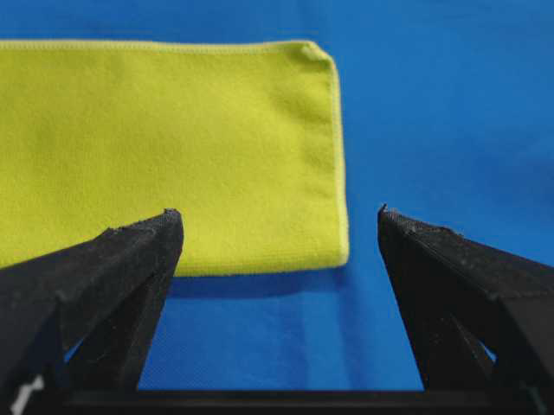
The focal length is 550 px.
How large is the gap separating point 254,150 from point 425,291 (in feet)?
0.645

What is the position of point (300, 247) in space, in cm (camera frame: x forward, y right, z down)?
(28.1, 1.7, 2.2)

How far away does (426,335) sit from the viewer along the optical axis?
0.129 meters

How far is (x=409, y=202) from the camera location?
1.021ft

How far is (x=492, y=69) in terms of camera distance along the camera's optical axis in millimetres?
360

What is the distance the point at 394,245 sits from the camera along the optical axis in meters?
0.141

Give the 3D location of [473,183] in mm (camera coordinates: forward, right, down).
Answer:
(321, 120, -12)

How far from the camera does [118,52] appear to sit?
32.5cm

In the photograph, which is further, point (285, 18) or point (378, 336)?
point (285, 18)

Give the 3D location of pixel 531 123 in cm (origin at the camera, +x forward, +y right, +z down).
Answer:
(34.4, 16.6, -5.1)

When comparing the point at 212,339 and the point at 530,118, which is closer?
the point at 212,339

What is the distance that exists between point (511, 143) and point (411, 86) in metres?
0.070

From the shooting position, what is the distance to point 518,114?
34.6cm

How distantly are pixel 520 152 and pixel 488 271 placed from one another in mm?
267

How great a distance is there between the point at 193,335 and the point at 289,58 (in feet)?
0.553

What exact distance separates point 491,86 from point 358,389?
211 millimetres

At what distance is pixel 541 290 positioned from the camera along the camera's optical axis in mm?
87

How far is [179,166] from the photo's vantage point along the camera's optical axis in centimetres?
29.5

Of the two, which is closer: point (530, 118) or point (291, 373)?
point (291, 373)

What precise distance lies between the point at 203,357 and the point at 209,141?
115mm

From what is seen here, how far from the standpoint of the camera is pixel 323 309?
0.280 metres
